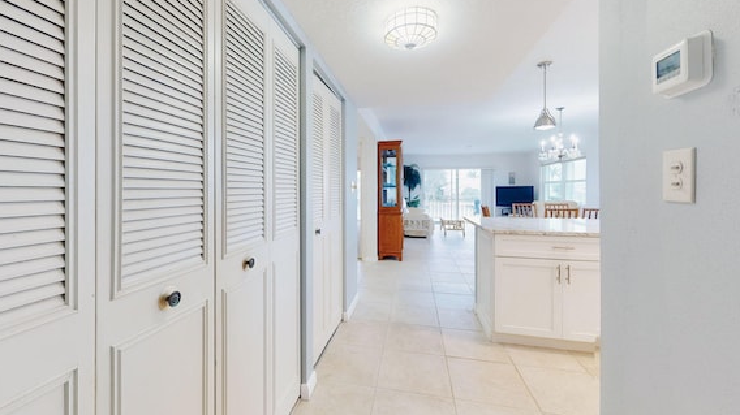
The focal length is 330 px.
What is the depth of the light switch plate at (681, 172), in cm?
79.6
